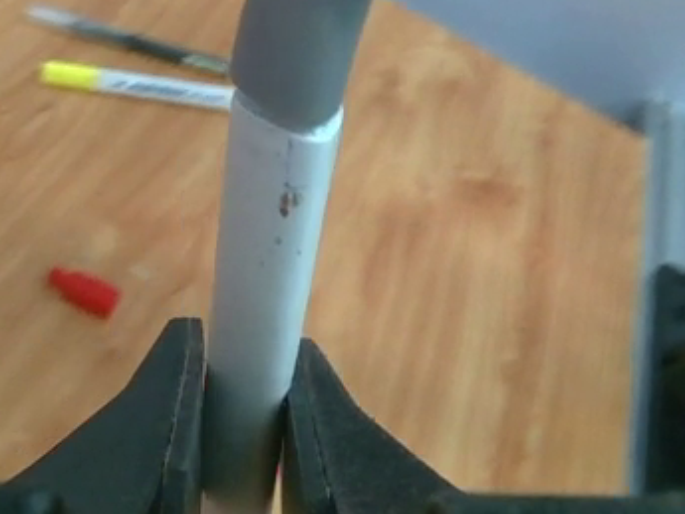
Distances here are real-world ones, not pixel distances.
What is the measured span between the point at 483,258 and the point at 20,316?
276mm

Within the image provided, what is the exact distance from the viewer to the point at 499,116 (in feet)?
2.07

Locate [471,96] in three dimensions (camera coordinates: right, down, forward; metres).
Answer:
(0.091, -0.117, 0.632)

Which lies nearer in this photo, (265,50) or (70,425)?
(265,50)

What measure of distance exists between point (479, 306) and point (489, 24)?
1.117 feet

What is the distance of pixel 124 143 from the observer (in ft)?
1.53

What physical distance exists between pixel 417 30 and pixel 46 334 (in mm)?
402

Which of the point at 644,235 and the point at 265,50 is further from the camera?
the point at 644,235

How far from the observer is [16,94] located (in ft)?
1.49

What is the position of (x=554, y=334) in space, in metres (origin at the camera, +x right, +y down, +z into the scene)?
(0.120, 0.044, 0.509)

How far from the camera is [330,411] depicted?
10.2 centimetres

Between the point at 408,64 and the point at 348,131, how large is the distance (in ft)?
0.34

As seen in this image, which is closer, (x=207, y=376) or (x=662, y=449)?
(x=207, y=376)

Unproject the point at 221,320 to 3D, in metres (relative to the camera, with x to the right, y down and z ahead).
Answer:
(-0.016, 0.008, 0.110)

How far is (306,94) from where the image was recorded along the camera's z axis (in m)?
0.09

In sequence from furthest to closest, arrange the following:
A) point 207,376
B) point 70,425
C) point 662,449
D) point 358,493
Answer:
point 662,449 → point 70,425 → point 207,376 → point 358,493

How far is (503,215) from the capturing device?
0.56 m

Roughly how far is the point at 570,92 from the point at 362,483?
73.1 centimetres

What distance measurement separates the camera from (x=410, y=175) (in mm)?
548

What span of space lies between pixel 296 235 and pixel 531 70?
702 millimetres

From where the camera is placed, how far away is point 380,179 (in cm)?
53.3

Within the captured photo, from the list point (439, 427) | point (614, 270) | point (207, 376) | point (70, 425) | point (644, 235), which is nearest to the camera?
point (207, 376)

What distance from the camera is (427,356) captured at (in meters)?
0.46
